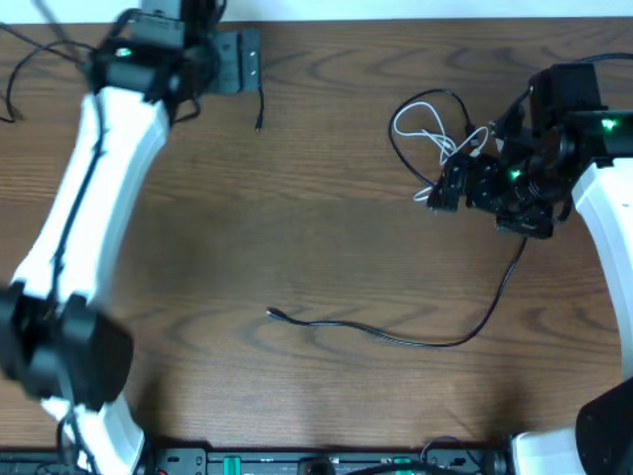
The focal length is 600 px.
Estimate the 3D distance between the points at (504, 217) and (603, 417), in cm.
27.3
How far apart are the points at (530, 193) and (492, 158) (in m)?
0.075
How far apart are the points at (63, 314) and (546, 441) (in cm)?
48.7
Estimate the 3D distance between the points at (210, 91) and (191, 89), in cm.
12.4
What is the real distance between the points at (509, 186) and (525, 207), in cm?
2.9
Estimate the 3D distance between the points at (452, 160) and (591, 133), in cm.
19.6
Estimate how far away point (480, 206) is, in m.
0.666
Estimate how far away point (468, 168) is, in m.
0.695
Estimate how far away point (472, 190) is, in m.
0.669
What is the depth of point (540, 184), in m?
0.606
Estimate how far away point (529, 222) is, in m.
0.680
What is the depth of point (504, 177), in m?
0.658
